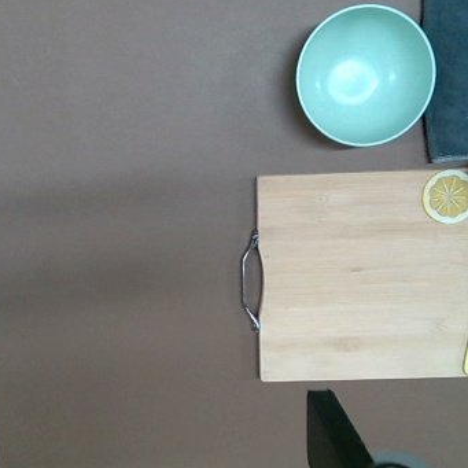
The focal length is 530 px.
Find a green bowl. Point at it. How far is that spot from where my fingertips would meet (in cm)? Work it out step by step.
Where the fingertips would meet: at (151, 399), depth ≈ 16.4 cm
Green bowl: at (365, 67), depth ≈ 54.5 cm
Ahead = object depth − fingertip depth = 54.5 − 16.4 = 38.1 cm
Right of the fingertips ≈ 19.5 cm
Down from the fingertips ≈ -20.2 cm
Total distance = √(ahead² + right² + down²) = √(38.1² + 19.5² + (-20.2)²) = 47.3 cm
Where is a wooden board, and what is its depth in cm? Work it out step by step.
Pixel: (371, 280)
Opposite edges: (408, 172), (412, 376)
Span in pixels = √((412 − 408)² + (376 − 172)²) = 204 px
True span ≈ 23.4 cm
Distance = focal length × true span ÷ span in pixels = 530 × 23.4 ÷ 204 = 60.8 cm
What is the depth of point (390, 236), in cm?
57.6
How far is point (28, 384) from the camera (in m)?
0.624
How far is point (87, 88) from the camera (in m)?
0.564
